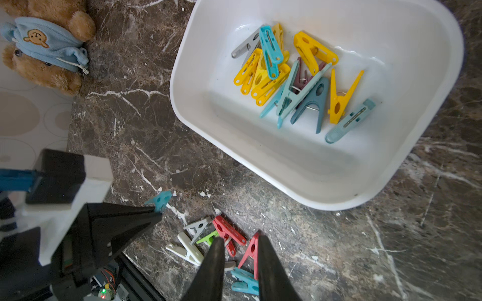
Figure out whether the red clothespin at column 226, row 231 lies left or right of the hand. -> left
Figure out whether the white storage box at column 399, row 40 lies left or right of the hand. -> right
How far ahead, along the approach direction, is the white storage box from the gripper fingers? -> 4.0 inches
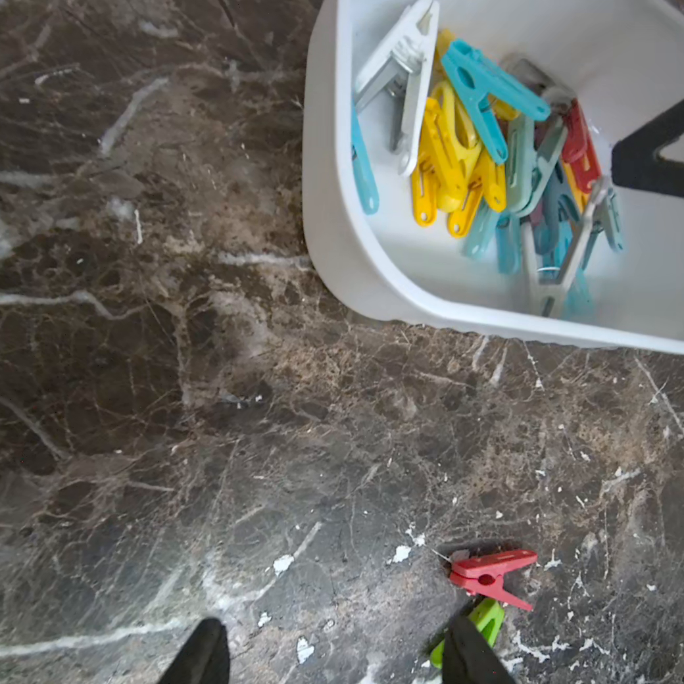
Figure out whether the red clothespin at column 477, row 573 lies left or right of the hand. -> right
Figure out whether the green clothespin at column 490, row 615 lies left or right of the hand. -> right
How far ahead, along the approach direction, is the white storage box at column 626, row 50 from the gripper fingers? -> 9.0 inches
